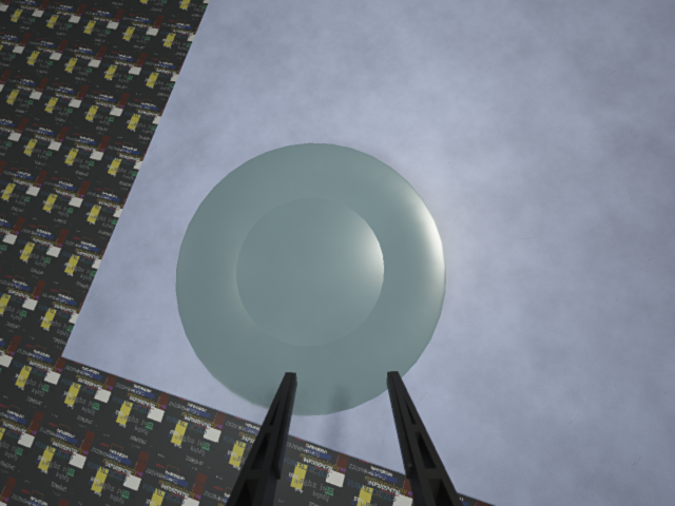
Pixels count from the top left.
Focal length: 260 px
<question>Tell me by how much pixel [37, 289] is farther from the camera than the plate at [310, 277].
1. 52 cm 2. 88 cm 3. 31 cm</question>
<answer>2. 88 cm</answer>
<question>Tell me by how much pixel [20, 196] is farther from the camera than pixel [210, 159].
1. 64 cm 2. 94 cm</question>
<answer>2. 94 cm</answer>
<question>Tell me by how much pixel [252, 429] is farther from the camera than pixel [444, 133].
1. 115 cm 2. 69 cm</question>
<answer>2. 69 cm</answer>
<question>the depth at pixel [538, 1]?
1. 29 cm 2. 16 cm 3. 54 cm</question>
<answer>1. 29 cm</answer>
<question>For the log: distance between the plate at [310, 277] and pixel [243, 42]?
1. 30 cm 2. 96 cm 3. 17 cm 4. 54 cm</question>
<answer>1. 30 cm</answer>
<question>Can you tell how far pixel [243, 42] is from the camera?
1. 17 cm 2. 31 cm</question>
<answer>2. 31 cm</answer>
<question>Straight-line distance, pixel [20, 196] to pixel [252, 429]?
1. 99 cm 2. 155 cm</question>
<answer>2. 155 cm</answer>
